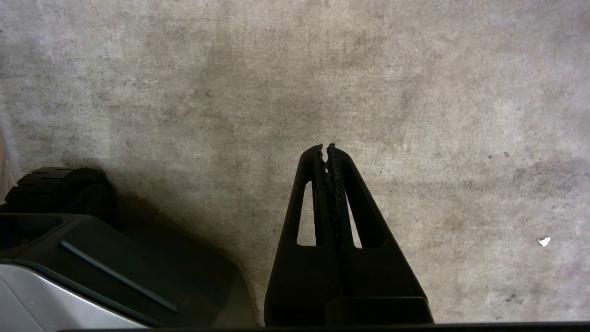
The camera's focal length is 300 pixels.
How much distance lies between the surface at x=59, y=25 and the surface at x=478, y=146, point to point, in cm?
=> approx. 61 centimeters
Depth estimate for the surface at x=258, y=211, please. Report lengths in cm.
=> approx. 49 centimeters
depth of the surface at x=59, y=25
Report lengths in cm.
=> approx. 40 centimeters
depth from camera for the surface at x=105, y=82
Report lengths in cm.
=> approx. 42 centimeters
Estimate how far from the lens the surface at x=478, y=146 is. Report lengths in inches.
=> approx. 18 inches
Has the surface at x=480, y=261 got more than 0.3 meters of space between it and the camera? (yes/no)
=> yes
